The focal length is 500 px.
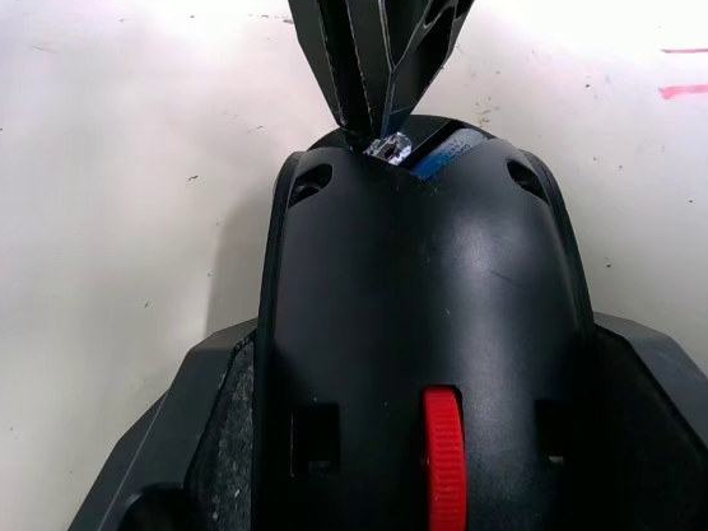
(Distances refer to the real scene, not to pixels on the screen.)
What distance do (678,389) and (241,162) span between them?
0.118 meters

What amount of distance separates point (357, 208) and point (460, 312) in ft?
0.099

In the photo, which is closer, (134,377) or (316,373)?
(316,373)

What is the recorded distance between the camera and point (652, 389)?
6.4cm

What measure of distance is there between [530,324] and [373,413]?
0.094ft

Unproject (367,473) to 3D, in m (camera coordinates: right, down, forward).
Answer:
(0.002, 0.031, 0.074)

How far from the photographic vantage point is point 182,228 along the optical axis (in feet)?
0.430

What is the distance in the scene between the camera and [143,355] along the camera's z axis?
0.110 meters

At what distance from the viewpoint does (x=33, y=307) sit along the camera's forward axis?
0.119 metres

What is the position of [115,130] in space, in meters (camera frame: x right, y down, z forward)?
(-0.072, -0.041, 0.154)

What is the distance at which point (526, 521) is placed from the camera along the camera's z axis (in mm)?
72

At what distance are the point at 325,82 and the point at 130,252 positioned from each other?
0.067 meters

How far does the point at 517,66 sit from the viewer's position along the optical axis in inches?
6.65

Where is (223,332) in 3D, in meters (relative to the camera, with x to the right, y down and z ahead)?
(-0.022, 0.012, 0.087)

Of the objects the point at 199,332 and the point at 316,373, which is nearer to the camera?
the point at 316,373

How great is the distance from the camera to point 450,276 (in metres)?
0.083

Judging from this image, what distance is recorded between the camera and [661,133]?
0.150 m

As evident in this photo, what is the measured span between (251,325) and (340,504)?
0.034 metres

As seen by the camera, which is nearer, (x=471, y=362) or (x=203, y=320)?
(x=471, y=362)

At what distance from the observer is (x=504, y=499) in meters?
0.072
